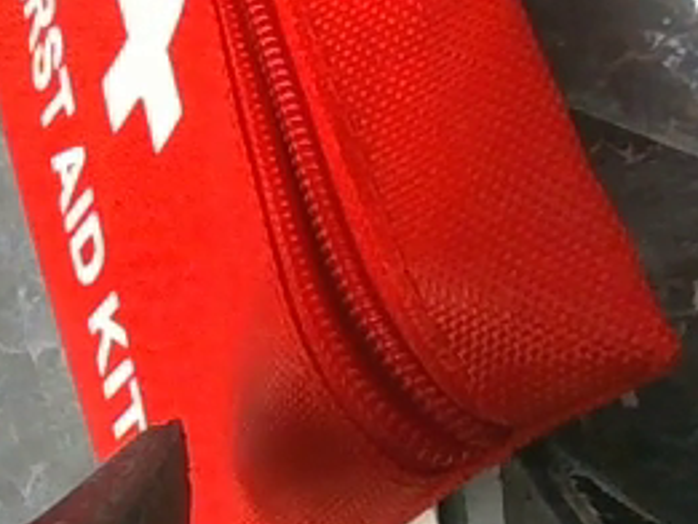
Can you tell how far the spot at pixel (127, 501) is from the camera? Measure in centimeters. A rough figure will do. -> About 11 cm from the camera.
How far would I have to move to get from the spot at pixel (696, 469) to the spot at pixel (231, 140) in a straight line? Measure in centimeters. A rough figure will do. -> Just about 7 cm.
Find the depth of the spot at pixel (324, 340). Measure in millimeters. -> Depth: 130 mm.
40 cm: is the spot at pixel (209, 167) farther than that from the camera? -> Nope.
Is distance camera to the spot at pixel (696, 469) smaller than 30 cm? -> Yep.
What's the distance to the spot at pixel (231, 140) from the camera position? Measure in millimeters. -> Depth: 159 mm.
